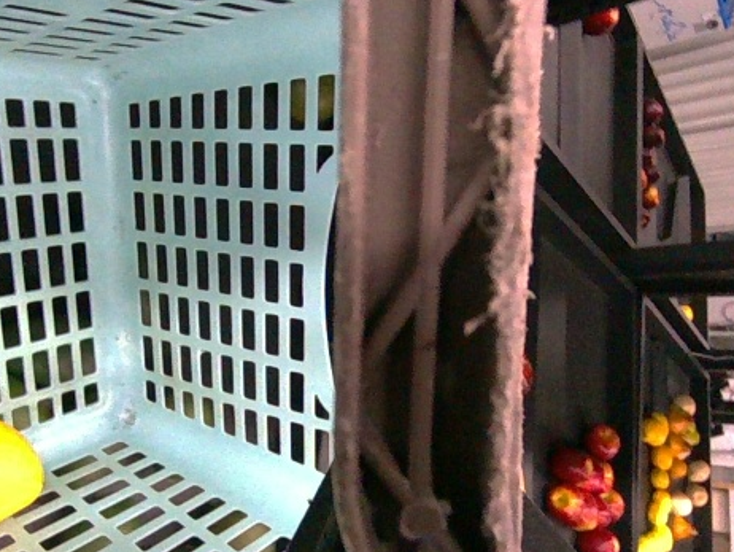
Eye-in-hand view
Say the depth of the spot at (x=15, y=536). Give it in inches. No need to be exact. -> That's 11 in.
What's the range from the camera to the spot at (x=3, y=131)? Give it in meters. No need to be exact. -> The spot at (x=3, y=131) sits about 0.30 m away.
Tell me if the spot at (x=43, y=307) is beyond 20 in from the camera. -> No
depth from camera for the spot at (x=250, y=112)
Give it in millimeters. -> It's roughly 291 mm from the lens.
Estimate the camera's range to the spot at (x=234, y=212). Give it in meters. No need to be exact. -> It's 0.31 m away.
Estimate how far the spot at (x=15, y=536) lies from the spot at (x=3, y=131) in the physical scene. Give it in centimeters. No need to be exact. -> It comes to 19 cm.
